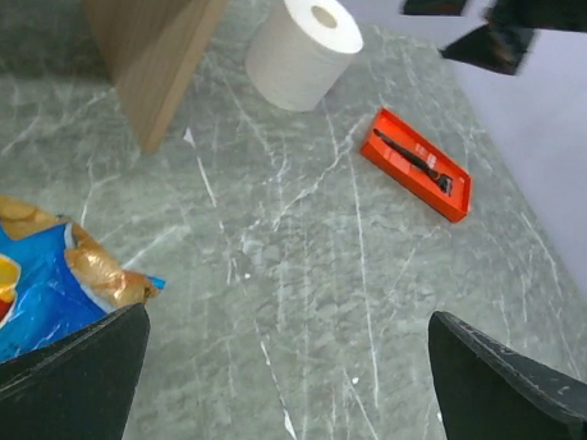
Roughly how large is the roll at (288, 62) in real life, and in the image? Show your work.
Physical span ≈ 14.3 cm
Edges: (263, 95), (336, 1)
Span in pixels = sqrt((336 - 263)^2 + (95 - 1)^2) = 119 px
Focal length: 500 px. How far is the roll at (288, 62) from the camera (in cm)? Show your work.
Depth = focal length * physical span / span in pixels = 500 * 14.3 / 119 = 60.1 cm
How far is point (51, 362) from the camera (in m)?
0.099
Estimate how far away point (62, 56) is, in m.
0.480
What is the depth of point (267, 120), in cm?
59.5
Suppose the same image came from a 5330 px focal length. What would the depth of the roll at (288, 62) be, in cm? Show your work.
Depth = focal length * physical span / span in pixels = 5330 * 14.3 / 119 = 640.5 cm
